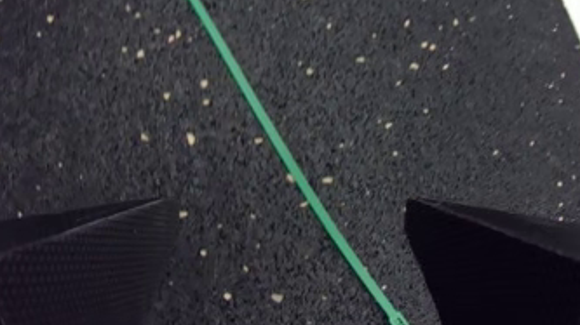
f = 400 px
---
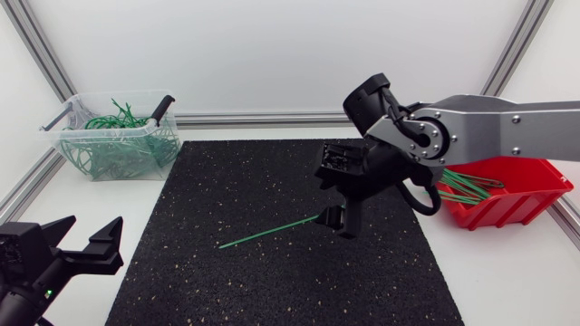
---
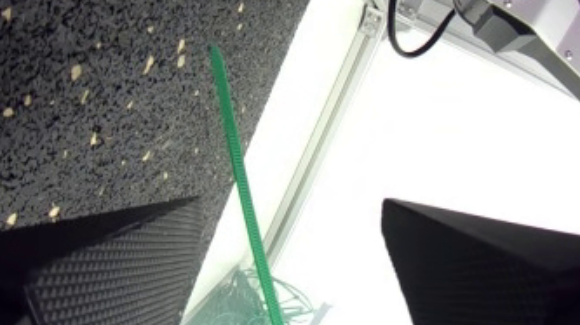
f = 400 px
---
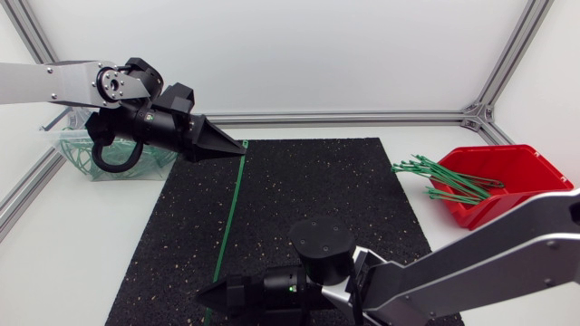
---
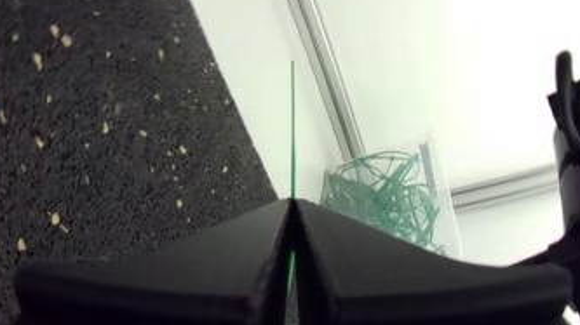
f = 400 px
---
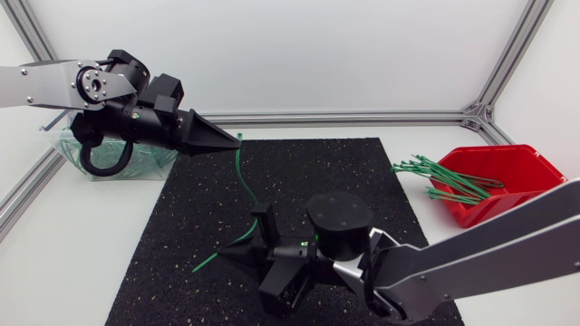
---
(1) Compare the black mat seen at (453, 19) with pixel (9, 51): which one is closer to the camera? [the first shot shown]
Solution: pixel (9, 51)
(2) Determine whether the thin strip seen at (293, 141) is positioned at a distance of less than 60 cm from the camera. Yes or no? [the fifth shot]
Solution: yes
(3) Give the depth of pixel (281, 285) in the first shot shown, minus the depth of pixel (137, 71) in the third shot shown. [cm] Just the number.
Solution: 6.4
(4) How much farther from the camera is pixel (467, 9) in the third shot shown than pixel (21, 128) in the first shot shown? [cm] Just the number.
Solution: 4.8
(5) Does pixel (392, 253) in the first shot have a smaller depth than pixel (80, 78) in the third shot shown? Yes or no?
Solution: no
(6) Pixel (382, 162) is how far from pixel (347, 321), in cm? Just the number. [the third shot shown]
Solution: 35.2
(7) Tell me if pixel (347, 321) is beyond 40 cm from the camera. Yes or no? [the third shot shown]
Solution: yes
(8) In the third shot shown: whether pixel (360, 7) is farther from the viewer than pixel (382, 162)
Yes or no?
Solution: no
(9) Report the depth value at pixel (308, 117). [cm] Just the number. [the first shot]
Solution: 22.6
